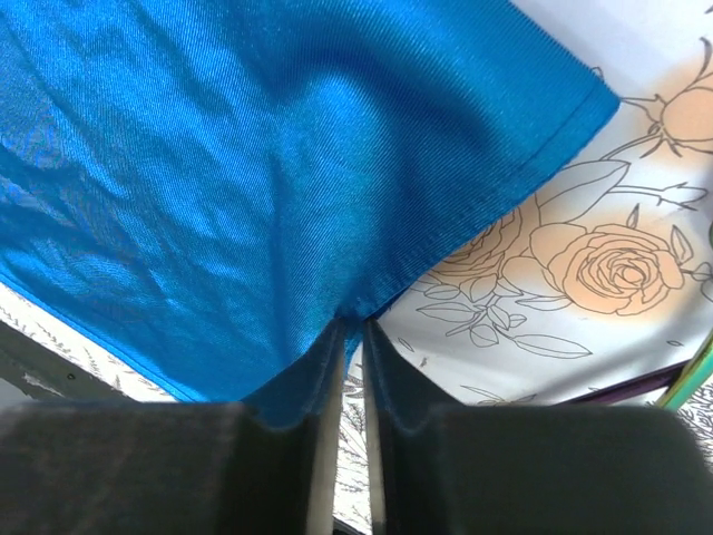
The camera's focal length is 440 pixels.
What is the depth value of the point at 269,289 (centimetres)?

It's about 16.1 centimetres away.

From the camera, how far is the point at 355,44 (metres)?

0.095 metres or so.

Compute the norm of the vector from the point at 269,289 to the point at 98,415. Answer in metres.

About 0.128 metres, straight-line.

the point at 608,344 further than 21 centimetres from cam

no

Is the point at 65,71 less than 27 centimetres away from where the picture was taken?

yes

